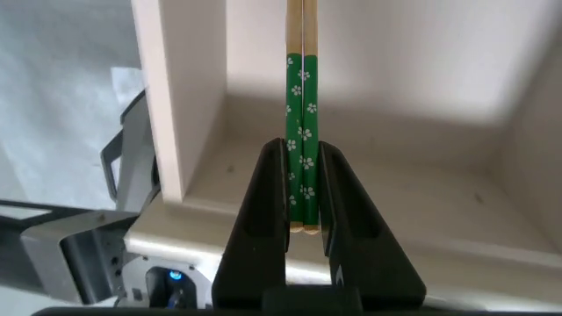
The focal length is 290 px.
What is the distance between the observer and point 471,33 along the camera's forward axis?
0.872 ft

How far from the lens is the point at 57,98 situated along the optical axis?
81.2cm

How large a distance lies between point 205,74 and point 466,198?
0.280 meters

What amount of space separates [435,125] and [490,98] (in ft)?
0.184

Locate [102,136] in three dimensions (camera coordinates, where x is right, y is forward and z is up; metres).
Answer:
(-0.533, 0.866, 0.063)

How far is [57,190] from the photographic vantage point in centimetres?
106.7

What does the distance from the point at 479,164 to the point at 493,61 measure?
0.391 ft

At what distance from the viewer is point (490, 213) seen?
268 millimetres

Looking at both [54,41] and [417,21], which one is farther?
[54,41]

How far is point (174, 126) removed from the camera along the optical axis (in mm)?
201

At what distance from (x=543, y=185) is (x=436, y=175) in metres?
0.090

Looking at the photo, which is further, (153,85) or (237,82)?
(237,82)

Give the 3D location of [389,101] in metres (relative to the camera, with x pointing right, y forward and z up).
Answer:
(0.121, 0.311, 0.061)

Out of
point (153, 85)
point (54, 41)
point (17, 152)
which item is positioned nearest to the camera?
point (153, 85)

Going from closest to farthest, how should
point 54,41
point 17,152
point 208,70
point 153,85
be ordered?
point 153,85 → point 208,70 → point 54,41 → point 17,152

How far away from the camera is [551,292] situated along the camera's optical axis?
216 mm

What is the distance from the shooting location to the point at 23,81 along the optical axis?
2.614ft

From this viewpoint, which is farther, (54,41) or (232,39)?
(54,41)

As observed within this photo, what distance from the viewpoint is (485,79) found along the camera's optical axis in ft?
0.932

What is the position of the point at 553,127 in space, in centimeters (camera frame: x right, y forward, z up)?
(24.5, 25.2, 2.6)

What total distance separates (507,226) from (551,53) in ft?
0.543

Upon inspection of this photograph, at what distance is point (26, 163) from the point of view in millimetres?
1001

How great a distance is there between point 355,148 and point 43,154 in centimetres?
107.8
